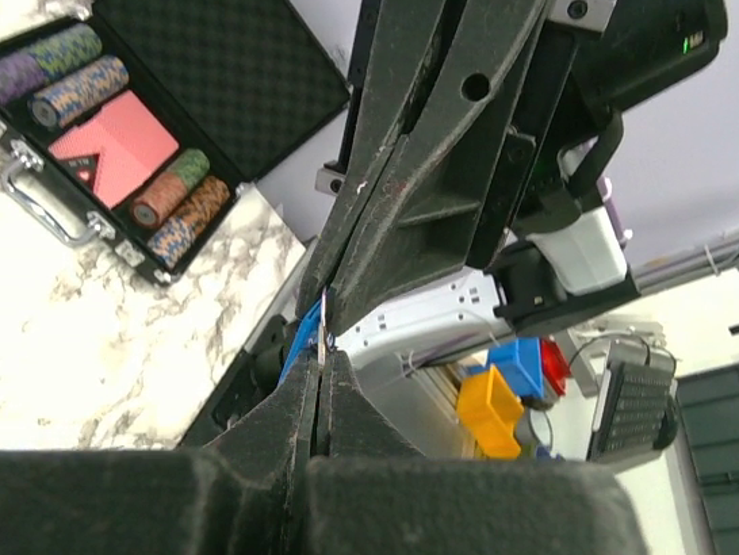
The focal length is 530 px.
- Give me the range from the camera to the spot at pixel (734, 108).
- 66.4 cm.
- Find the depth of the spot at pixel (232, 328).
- 69.5 cm.
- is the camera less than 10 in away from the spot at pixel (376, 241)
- Yes.
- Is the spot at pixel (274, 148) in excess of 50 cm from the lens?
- Yes.
